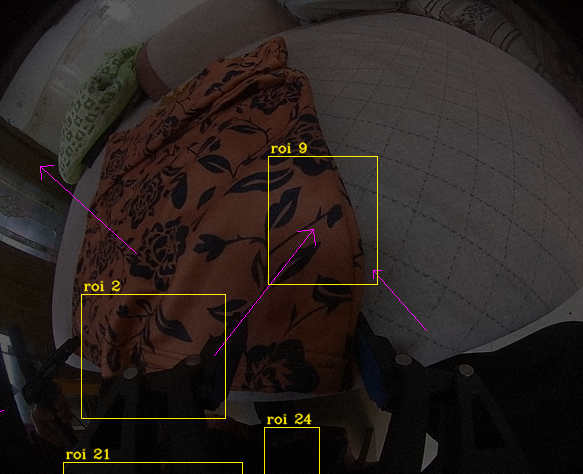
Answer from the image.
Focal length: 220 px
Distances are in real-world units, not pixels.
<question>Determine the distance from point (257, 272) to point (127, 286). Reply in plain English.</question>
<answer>Best guess: 0.122 metres.</answer>
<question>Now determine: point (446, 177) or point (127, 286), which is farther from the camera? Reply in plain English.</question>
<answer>Point (127, 286) lies farther out.</answer>
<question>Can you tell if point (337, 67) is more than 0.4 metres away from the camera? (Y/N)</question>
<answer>N</answer>
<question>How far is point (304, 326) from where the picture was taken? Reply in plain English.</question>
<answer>Close to 0.120 metres.</answer>
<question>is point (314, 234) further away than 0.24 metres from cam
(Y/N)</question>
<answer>N</answer>
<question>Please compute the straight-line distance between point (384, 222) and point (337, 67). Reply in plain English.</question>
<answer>It comes to 0.226 metres.</answer>
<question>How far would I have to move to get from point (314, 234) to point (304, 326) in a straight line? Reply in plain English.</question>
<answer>Approximately 0.052 metres.</answer>
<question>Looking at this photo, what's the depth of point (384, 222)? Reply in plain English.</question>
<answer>Estimated at 0.128 metres.</answer>
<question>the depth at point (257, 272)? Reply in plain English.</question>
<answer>Depth: 0.138 metres.</answer>
